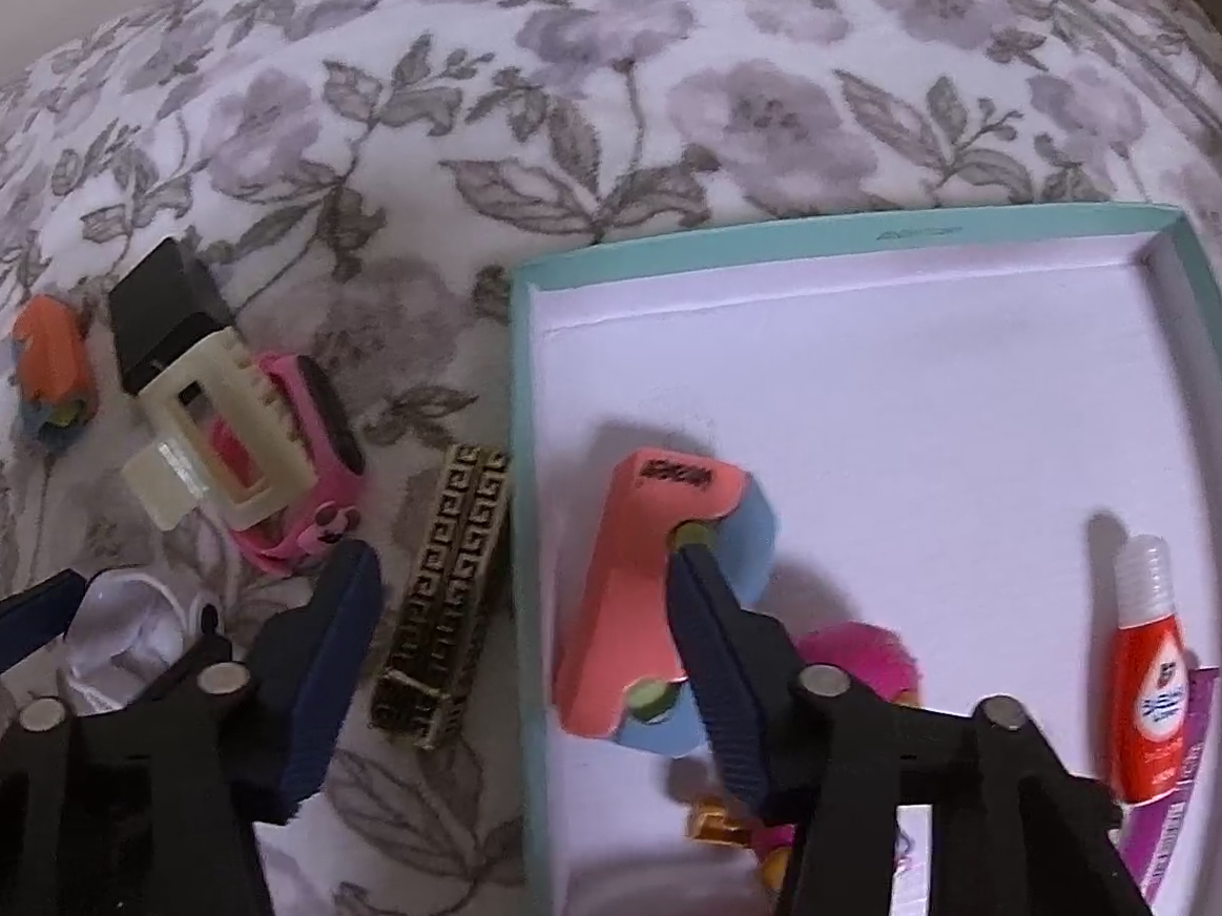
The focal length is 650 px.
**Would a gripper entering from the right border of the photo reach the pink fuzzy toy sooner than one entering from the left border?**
yes

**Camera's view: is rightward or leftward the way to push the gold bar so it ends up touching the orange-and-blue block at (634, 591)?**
rightward

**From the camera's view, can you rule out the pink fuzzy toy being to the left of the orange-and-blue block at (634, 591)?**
yes

